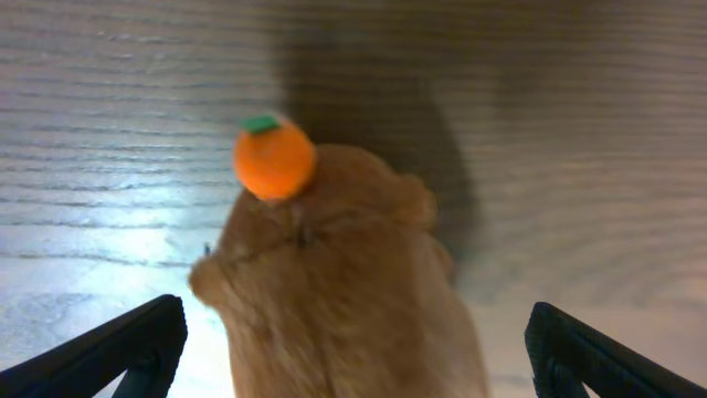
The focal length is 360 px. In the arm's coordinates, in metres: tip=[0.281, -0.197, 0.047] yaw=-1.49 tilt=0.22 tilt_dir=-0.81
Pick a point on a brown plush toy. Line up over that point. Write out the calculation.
Brown plush toy: pixel (320, 280)
Spot straight below the gripper: (349, 329)
Offset right in the picture ≈ -0.008 m
Offset up in the picture ≈ 0.016 m
Picture right, in the arm's axes = (cos(yaw), sin(yaw)) = (cos(-1.49), sin(-1.49)) = (0.081, -0.997)
Picture up, in the arm's axes = (-sin(yaw), cos(yaw)) = (0.997, 0.081)
Move = offset right × picture right + offset up × picture up = -0.008 × (0.081, -0.997) + 0.016 × (0.997, 0.081) = (0.015, 0.009) m
Goal = tip + move = (0.281, -0.197) + (0.015, 0.009) = (0.296, -0.188) m
Length of the move = √(0.015² + 0.009²) = 0.017 m
Lined up already (within 0.02 m)? 0.017 < 0.02, so yes
